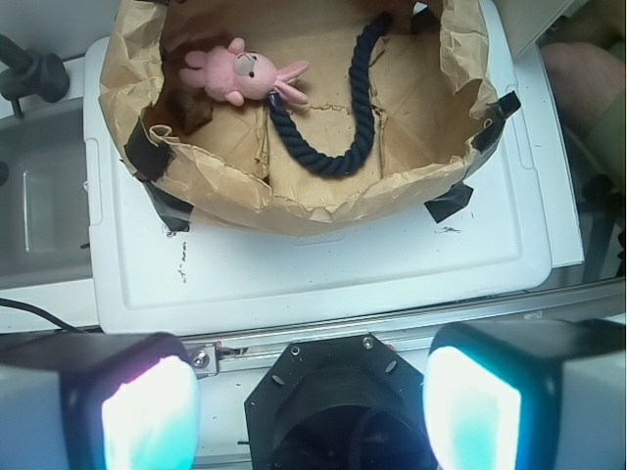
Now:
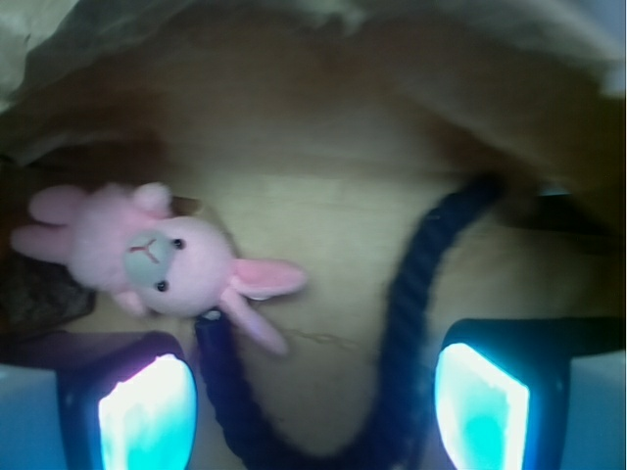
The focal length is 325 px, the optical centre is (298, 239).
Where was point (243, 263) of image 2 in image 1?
[280, 70]
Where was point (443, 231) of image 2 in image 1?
[367, 42]
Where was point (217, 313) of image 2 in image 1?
[275, 91]
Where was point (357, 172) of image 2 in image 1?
[322, 28]
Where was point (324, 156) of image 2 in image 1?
[305, 23]
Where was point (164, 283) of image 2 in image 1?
[252, 73]
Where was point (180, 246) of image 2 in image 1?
[255, 58]
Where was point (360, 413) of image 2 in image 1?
[349, 137]
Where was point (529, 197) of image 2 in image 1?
[406, 20]
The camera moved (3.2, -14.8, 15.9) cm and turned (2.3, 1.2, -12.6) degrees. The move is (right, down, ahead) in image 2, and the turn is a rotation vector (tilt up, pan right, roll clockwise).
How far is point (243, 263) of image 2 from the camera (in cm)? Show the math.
Match in image 1: (280, 70)
Lens distortion: small
With the camera's turn undone = (280, 70) rotated by (-2.3, -1.2, 12.6) degrees = (309, 86)
Parallax in y = 86 − 263 = -177 px
Pixels from centre = 86 − 239 = -153 px
Depth = (focal length × move down − pixels from centre × move ahead) / parallax = (325 × (-14.8) − (-153) × 15.9) / (-177) = (-4810 − (-2432.7)) / (-177) = -2377.3 / (-177) = 13.4 cm
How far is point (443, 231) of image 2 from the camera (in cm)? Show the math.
Match in image 1: (367, 42)
Lens distortion: too large to triangulate
Depth by eye ≈ 13.7 cm
